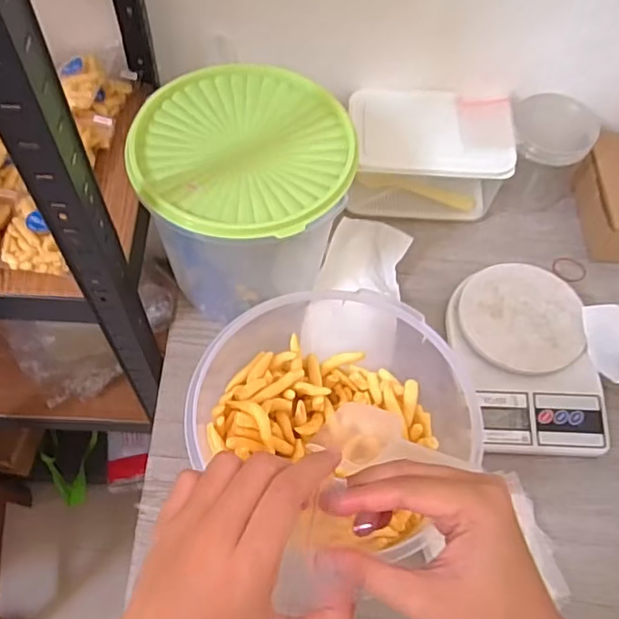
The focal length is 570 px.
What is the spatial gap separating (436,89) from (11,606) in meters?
1.247

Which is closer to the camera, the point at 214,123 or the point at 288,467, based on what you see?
the point at 288,467

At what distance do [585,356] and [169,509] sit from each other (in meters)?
0.524

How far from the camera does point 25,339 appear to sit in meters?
0.874

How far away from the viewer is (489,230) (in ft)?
2.523

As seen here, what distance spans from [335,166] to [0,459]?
94.0 centimetres

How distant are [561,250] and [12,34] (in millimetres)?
642

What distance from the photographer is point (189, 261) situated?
64.0 cm

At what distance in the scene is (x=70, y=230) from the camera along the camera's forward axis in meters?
0.464

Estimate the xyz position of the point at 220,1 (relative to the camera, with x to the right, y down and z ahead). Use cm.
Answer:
(-10.2, -32.5, 65.2)

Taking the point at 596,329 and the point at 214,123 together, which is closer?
the point at 214,123

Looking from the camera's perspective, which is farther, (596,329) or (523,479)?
(596,329)

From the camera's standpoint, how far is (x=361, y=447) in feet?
1.545

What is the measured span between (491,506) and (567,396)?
40.9 cm

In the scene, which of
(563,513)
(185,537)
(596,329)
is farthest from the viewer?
(596,329)

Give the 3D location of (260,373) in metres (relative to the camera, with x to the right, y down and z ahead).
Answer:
(-0.045, 0.058, 0.479)

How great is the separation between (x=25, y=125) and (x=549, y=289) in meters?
0.542

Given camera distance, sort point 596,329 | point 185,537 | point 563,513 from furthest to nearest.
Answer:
1. point 596,329
2. point 563,513
3. point 185,537

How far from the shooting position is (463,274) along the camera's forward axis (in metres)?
0.700

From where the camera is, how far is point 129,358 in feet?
2.141

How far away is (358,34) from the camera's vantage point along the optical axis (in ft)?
2.217

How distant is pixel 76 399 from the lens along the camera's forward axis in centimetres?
86.1

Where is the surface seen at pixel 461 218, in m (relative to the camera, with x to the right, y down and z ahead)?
(0.185, -0.106, 0.758)
